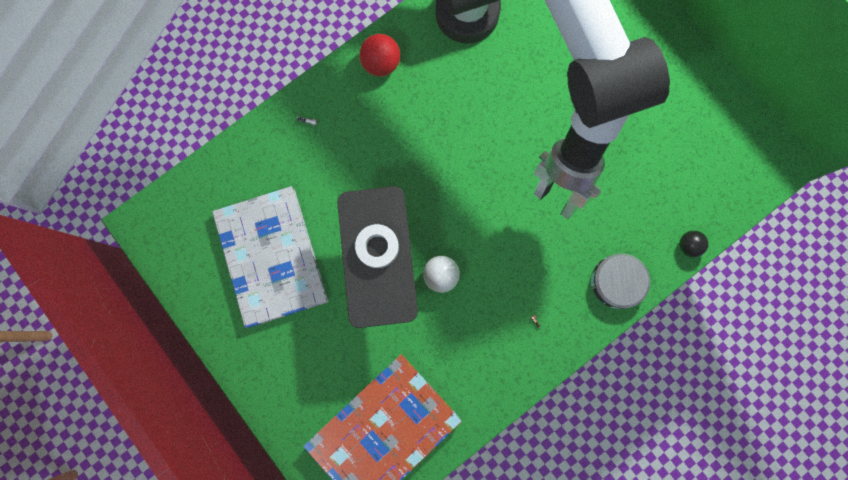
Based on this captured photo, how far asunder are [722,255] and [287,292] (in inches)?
51.37

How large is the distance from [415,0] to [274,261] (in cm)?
50.3

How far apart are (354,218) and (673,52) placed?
61.6 cm

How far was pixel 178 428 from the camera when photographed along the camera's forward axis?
897 millimetres

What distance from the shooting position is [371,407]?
0.957 metres

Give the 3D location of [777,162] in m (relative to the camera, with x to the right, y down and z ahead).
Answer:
(0.580, -0.127, 1.040)

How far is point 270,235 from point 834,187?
162.0 centimetres

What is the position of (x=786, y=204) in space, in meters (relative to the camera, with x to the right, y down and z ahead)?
(1.024, -0.100, 1.789)

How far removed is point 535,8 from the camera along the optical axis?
1.081 metres

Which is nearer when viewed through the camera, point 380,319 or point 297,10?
point 380,319

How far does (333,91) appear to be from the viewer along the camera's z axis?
3.480 ft

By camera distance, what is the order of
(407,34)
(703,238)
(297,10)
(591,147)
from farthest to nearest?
(297,10) > (407,34) > (703,238) > (591,147)

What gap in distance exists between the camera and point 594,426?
5.587 feet

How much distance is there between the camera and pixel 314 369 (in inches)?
39.15

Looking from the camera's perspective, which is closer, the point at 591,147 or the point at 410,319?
the point at 591,147

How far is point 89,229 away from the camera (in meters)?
1.785

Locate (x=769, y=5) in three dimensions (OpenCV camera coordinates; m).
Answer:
(0.500, -0.340, 0.917)

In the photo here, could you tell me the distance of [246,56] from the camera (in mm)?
1859

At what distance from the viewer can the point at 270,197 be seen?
1.013 metres

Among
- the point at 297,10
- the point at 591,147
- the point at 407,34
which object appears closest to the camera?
the point at 591,147

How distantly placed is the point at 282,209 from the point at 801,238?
1.494 metres

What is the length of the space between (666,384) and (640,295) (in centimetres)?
86.7

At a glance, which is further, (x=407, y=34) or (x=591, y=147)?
(x=407, y=34)
